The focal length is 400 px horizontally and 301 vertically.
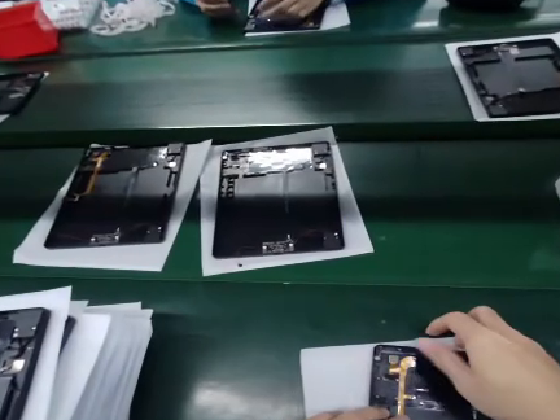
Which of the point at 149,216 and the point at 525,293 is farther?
the point at 149,216

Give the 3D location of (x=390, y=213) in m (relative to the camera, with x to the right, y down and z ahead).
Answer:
(0.131, 0.006, 0.475)

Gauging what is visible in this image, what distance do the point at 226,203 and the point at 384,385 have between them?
343mm

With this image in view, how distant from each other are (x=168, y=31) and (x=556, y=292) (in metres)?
0.950

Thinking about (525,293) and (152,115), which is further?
(152,115)

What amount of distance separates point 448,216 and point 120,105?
1.960 ft

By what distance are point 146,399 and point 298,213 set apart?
1.021 ft

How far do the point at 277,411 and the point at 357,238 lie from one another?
0.253 metres

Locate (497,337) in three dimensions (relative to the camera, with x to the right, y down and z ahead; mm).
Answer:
(158, 121, 265)

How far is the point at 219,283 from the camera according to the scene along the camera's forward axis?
17.49 inches

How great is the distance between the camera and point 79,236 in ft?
1.742

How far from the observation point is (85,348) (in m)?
0.296

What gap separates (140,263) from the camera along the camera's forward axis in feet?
1.585

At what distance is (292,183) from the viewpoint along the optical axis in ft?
1.779

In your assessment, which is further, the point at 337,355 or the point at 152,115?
the point at 152,115

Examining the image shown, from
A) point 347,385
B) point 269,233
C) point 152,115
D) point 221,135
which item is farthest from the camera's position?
point 152,115

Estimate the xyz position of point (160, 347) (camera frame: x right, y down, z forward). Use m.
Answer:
(-0.120, 0.181, 0.385)

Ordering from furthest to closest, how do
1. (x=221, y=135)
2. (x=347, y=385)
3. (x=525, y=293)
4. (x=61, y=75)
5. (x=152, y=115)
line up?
(x=61, y=75) > (x=152, y=115) > (x=221, y=135) > (x=525, y=293) > (x=347, y=385)

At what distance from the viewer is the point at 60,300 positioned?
32.2cm

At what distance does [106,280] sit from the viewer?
0.476 metres

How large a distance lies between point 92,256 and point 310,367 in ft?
1.058

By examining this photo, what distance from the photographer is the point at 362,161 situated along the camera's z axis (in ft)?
1.807

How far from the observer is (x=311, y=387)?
1.093 feet
